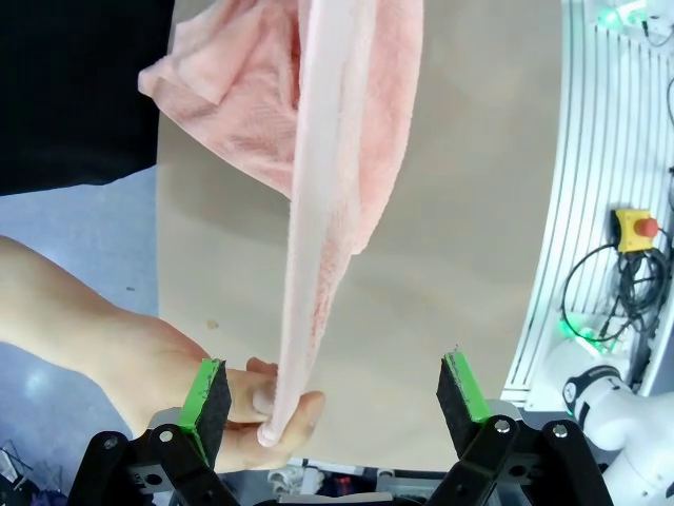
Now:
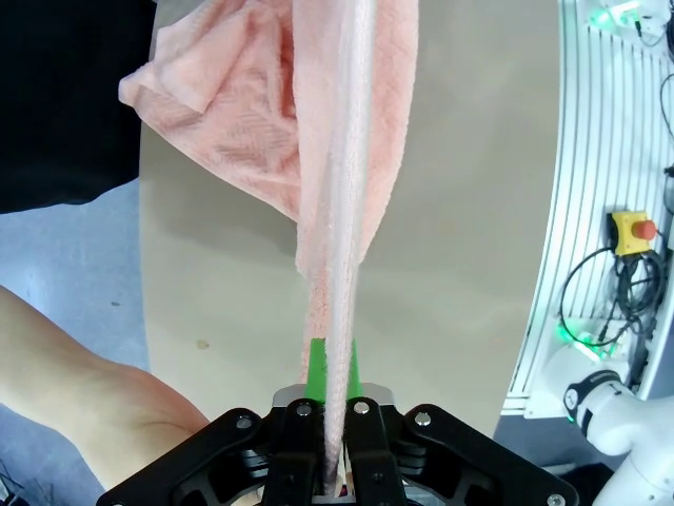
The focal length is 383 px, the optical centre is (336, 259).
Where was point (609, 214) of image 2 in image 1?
[612, 211]
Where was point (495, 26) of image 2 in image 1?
[498, 25]
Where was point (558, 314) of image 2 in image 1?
[560, 308]
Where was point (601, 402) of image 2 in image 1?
[599, 396]
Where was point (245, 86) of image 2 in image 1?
[258, 80]
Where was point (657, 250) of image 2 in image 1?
[661, 249]
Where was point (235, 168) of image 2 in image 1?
[247, 156]
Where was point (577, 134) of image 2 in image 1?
[582, 131]
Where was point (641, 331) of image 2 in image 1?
[644, 329]
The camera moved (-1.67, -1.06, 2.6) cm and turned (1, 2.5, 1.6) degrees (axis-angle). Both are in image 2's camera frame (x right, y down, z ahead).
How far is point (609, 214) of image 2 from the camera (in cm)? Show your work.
In image 1: (612, 211)
Lens distortion: too large to triangulate
Depth by eye: about 62.0 cm
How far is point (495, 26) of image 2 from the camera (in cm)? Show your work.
In image 1: (498, 25)
Lens distortion: too large to triangulate
Depth by eye: about 43.1 cm
